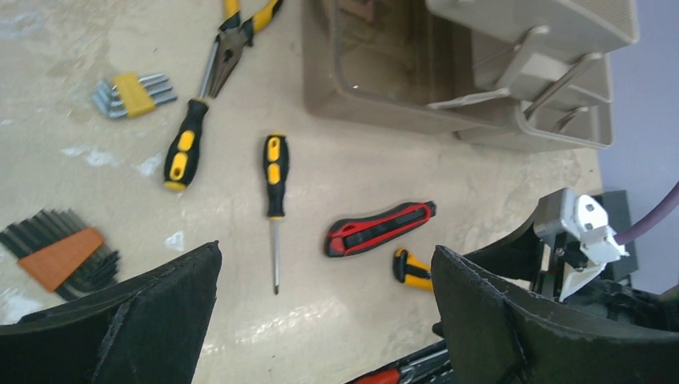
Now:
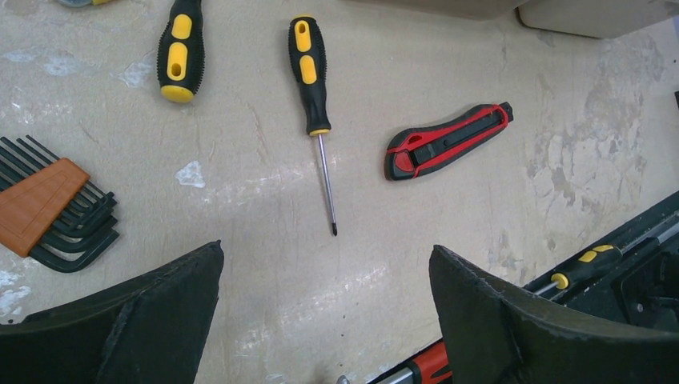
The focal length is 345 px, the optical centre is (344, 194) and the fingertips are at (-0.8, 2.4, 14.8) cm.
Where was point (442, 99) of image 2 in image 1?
[380, 194]
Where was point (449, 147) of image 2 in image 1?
[377, 235]
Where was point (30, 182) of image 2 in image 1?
[64, 242]
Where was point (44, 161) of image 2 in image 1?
[76, 227]
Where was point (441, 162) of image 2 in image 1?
[369, 246]
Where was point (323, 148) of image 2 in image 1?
[277, 229]
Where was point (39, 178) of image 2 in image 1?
[71, 239]
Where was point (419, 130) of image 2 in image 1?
[355, 220]
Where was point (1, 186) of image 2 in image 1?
[45, 243]
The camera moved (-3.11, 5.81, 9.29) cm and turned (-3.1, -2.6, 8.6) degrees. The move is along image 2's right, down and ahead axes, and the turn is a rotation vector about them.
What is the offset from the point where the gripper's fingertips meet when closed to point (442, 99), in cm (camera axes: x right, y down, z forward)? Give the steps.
Same point in image 1: (380, 194)
Lens distortion: small
With the camera's turn undone = (380, 194) rotated by (3.1, 2.6, -8.6) degrees = (394, 169)
Disparity in y = 169 - 99 = 70 px
Pixels from centre = 169 - 194 = -25 px
Depth = (focal length × move down - pixels from centre × move ahead) / disparity = (345 × 5.81 - (-25) × 9.29) / 70 = (2004.45 - (-232.25)) / 70 = 2236.7 / 70 = 32.0 cm
Right of the camera = (x - centre x) × depth / focal length = (442 - 344) × 32.0 / 345 = 9.1 cm
Down from the camera = (y - centre y) × depth / focal length = (99 - 194) × 32.0 / 345 = -8.8 cm
Offset = (right, down, depth) - fingertips = (9.1, -8.8, 32.0) - (-0.8, 2.4, 14.8) = (9.9, -11.2, 17.2) cm
Between the fingers? no
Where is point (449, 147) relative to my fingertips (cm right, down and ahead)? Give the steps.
Same point in image 1: (377, 235)
Lens distortion: small
With the camera's turn undone = (377, 235) rotated by (3.1, 2.6, -8.6) degrees = (397, 210)
Disparity in y = 210 - 147 = 63 px
Pixels from centre = 210 - 194 = 16 px
Depth = (focal length × move down - pixels from centre × move ahead) / disparity = (345 × 5.81 - 16 × 9.29) / 63 = (2004.45 - 148.64) / 63 = 1855.81 / 63 = 29.5 cm
Right of the camera = (x - centre x) × depth / focal length = (449 - 344) × 29.5 / 345 = 9.0 cm
Down from the camera = (y - centre y) × depth / focal length = (147 - 194) × 29.5 / 345 = -4.0 cm
Offset = (right, down, depth) - fingertips = (9.0, -4.0, 29.5) - (-0.8, 2.4, 14.8) = (9.8, -6.4, 14.7) cm
Between the fingers? no
